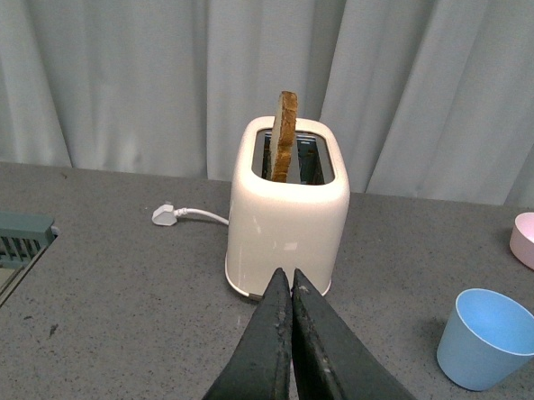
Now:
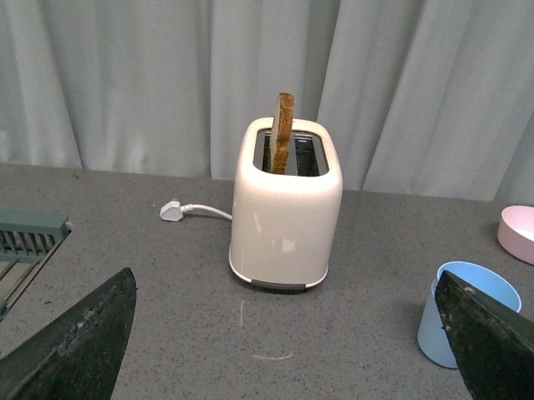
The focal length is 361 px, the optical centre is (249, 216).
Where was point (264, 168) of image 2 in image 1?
[264, 173]
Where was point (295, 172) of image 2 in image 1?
[298, 179]
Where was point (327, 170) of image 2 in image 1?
[332, 177]
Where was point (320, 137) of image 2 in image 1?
[324, 139]
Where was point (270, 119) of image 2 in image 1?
[271, 118]
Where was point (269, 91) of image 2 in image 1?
[270, 88]
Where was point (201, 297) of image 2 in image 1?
[194, 312]
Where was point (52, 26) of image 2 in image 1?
[36, 15]
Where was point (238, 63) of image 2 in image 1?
[236, 57]
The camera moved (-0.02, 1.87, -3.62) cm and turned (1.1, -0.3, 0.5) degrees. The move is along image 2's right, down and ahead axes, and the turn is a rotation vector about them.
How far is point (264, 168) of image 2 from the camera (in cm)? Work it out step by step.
In image 1: (264, 173)
Lens distortion: small
Corrected for the turn = (264, 173) rotated by (-1.1, 0.3, -0.5) degrees = (266, 180)
Disparity in y = 180 − 168 = 12 px
Pixels from centre = 180 − 216 = -36 px
Depth = (focal length × move down − pixels from centre × move ahead) ÷ disparity = (361 × 1.87 − (-36) × (-3.62)) ÷ 12 = (675.07 − 130.32) ÷ 12 = 544.75 ÷ 12 = 45.4 cm
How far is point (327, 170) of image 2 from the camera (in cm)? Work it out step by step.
In image 1: (332, 177)
Lens distortion: small
Corrected for the turn = (332, 177) rotated by (-1.1, 0.3, -0.5) degrees = (334, 183)
Disparity in y = 183 − 170 = 13 px
Pixels from centre = 183 − 216 = -33 px
Depth = (focal length × move down − pixels from centre × move ahead) ÷ disparity = (361 × 1.87 − (-33) × (-3.62)) ÷ 13 = (675.07 − 119.46) ÷ 13 = 555.61 ÷ 13 = 42.7 cm
